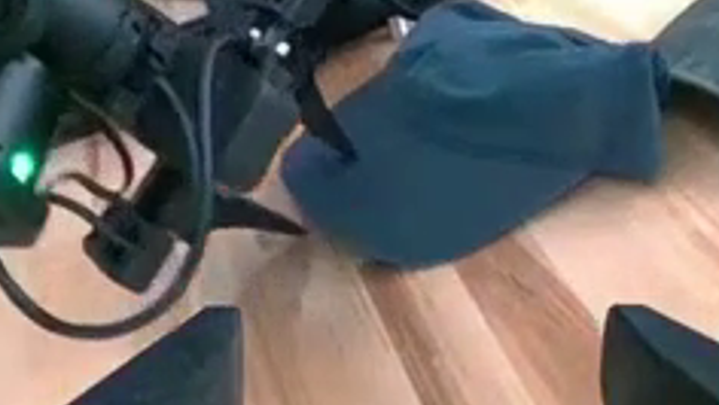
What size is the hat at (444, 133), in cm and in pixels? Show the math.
Actual span ≈ 20.4 cm
Edges: (291, 195), (655, 49)
Span in the image = √((655 - 291)² + (195 - 49)²) = 392 px
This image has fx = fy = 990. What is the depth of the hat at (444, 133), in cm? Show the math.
Depth = focal length · actual span / span in the image = 990 · 20.4 / 392 = 51.5 cm
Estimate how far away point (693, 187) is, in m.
0.506
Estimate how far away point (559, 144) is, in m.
0.497
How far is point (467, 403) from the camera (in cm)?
43.4
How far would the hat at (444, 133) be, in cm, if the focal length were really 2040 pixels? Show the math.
Depth = focal length · actual span / span in the image = 2040 · 20.4 / 392 = 106.2 cm
